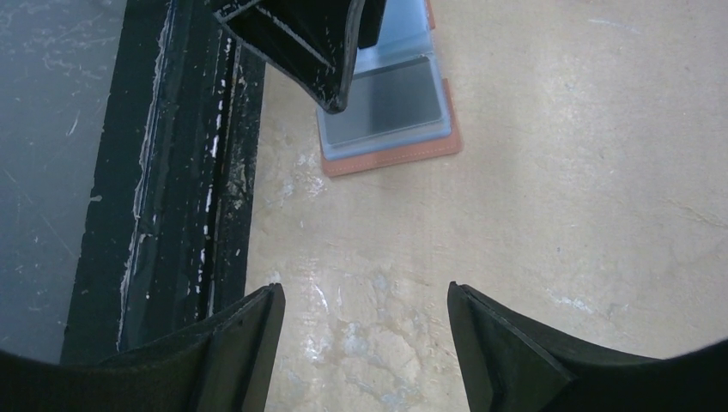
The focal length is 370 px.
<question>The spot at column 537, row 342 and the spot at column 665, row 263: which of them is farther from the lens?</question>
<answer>spot at column 665, row 263</answer>
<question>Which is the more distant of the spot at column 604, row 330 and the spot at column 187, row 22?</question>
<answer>spot at column 187, row 22</answer>
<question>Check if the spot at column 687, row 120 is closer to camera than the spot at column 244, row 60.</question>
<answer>yes</answer>
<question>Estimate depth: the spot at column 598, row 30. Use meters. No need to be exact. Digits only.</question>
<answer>0.27</answer>
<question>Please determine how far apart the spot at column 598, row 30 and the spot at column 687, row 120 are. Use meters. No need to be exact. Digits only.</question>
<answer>0.09</answer>
